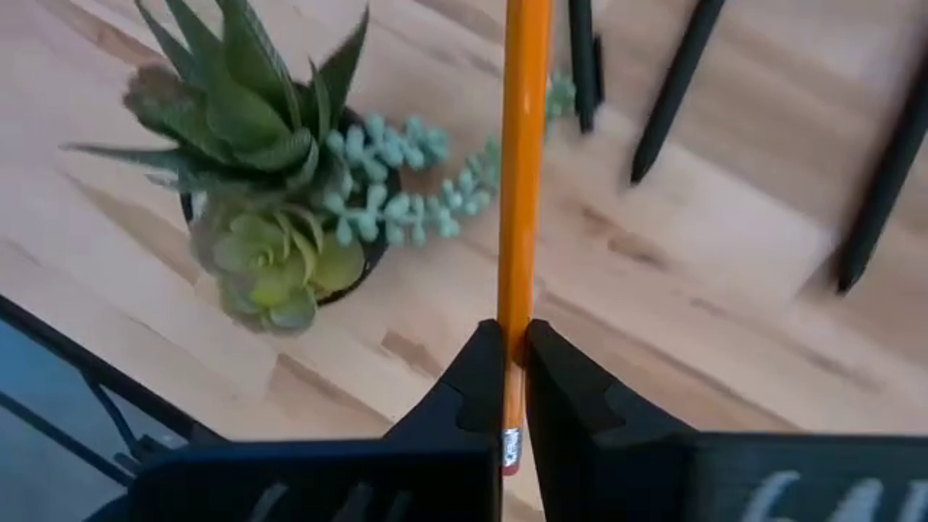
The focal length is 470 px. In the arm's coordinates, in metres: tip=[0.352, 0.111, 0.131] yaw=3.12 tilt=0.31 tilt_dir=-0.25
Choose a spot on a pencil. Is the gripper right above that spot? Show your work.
Pencil: pixel (693, 51)
Going straight down, the gripper lands at: (576, 223)
Gap right in the image ≈ 0.044 m
Gap up in the image ≈ 0.078 m
Image right, in the arm's axes = (cos(yaw), sin(yaw)) = (cos(3.12), sin(3.12)) = (-1.000, 0.022)
Image up, in the arm's axes = (-sin(yaw), cos(yaw)) = (-0.022, -1.000)
Move = gap right × image right + gap up × image up = 0.044 × (-1.000, 0.022) + 0.078 × (-0.022, -1.000) = (-0.046, -0.077) m
New position = tip + move = (0.352, 0.111) + (-0.046, -0.077) = (0.306, 0.034) m
Length of the move = √((-0.046)² + (-0.077)²) = 0.090 m
Lined up (within 0.02 m)? 0.090 ≥ 0.02, so no
